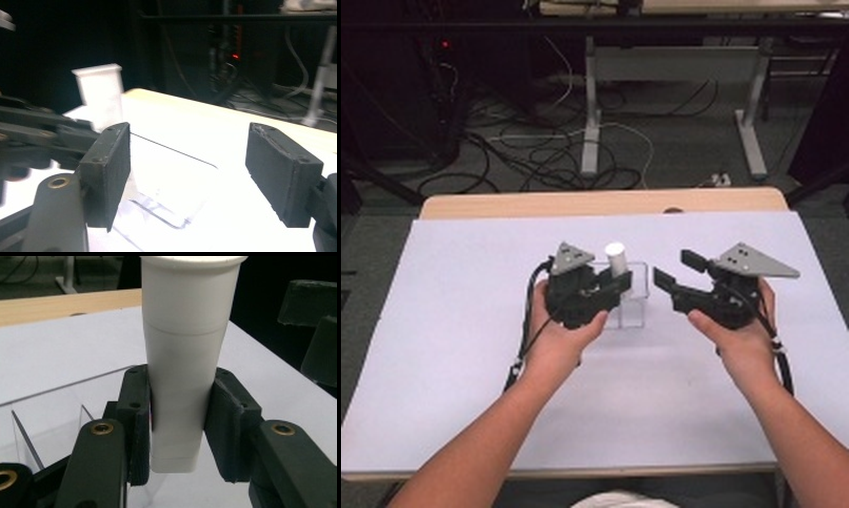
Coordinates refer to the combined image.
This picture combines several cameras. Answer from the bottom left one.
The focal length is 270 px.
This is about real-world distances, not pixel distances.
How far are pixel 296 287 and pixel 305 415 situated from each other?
10.64 inches

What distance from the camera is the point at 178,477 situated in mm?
246

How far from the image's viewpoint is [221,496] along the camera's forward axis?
0.24m

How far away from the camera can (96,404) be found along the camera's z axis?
0.18 metres

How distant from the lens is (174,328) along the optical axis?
73 millimetres

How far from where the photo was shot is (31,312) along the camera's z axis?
39.8 cm

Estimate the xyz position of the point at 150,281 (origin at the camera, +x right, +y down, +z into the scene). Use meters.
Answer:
(-0.004, -0.025, 0.067)

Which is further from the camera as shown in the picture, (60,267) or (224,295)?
(60,267)

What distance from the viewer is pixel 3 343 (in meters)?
0.31

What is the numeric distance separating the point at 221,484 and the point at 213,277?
228mm

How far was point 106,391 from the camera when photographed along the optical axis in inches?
6.98

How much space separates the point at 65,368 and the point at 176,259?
0.900 feet

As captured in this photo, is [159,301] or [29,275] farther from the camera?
[29,275]

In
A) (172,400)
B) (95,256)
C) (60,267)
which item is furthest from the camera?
(95,256)

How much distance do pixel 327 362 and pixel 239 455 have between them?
5.0 cm

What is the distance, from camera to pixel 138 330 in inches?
15.92

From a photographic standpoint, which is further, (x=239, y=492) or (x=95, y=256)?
(x=95, y=256)

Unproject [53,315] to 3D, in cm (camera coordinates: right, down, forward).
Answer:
(-17.6, -10.1, 40.8)

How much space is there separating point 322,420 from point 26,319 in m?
0.44

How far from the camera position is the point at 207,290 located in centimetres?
6.6

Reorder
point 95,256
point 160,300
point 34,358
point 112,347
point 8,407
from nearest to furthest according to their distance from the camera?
point 160,300 → point 8,407 → point 34,358 → point 112,347 → point 95,256

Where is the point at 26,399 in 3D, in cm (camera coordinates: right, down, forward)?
(-7.6, 0.9, 14.0)

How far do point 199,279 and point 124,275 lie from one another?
1440 millimetres
